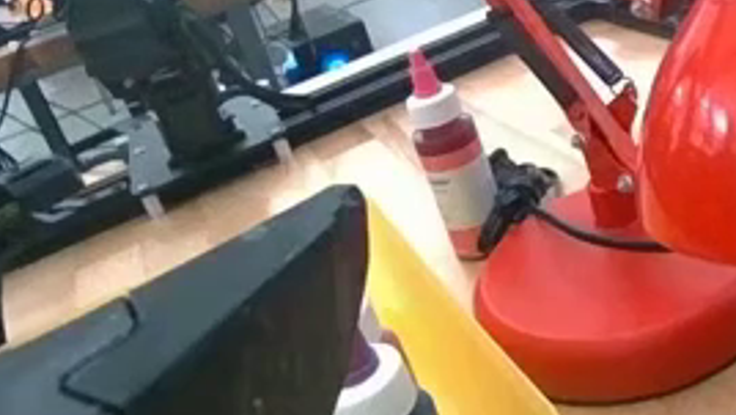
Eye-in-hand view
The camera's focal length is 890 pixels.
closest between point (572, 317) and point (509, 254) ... Point (572, 317)
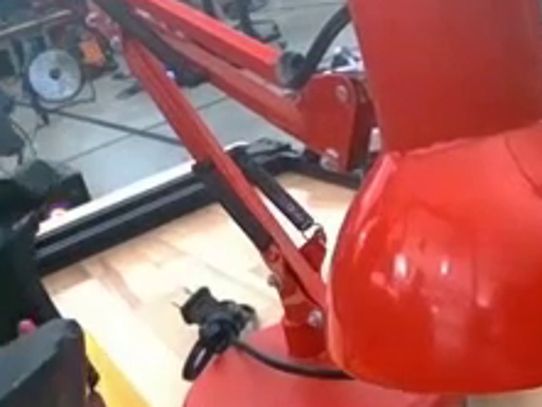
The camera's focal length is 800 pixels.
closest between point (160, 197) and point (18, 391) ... Point (18, 391)
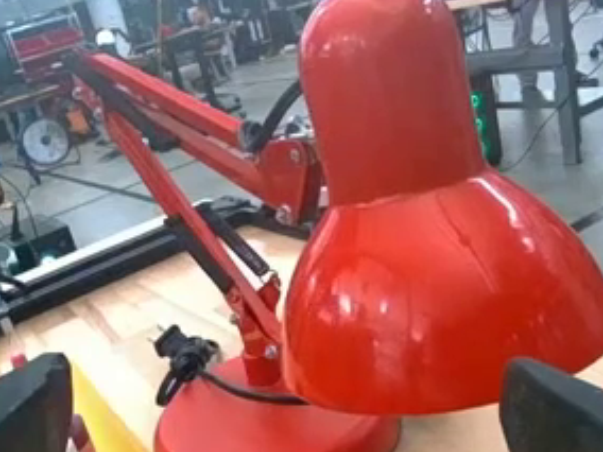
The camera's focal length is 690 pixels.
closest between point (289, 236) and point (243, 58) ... Point (289, 236)
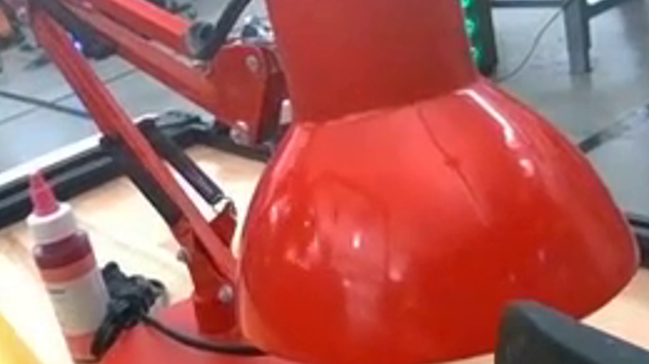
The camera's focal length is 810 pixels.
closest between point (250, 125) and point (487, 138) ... Point (487, 138)
